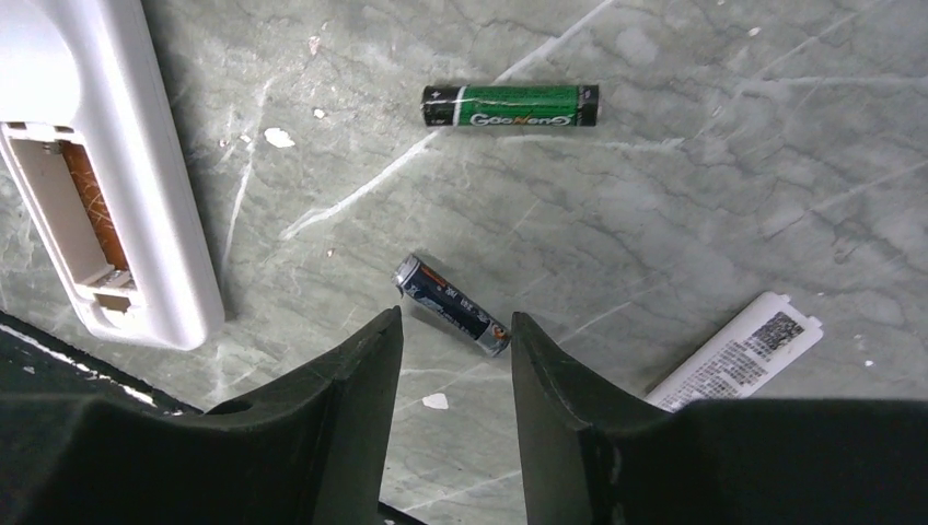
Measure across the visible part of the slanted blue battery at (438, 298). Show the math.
Real size ≈ 4.4 cm
Endpoints: (398, 267), (502, 349)
Size in the image = sqrt((502 - 398)^2 + (349 - 267)^2) = 132 px
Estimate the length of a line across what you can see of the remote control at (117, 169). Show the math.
Real size ≈ 4.4 cm
Endpoints: (21, 195), (180, 152)
Size in the image = sqrt((180 - 21)^2 + (195 - 152)^2) = 165 px
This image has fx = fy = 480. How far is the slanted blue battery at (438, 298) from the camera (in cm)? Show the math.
Depth = focal length * real size / size in the image = 480 * 4.4 / 132 = 16.0 cm
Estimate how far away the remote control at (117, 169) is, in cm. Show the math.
Depth = focal length * real size / size in the image = 480 * 4.4 / 165 = 12.8 cm
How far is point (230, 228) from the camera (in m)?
0.153
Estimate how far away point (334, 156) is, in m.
0.136
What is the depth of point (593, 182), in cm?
12.9
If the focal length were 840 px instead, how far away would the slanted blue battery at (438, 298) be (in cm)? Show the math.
Depth = focal length * real size / size in the image = 840 * 4.4 / 132 = 28.0 cm
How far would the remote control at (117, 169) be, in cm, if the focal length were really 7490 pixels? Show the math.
Depth = focal length * real size / size in the image = 7490 * 4.4 / 165 = 199.7 cm
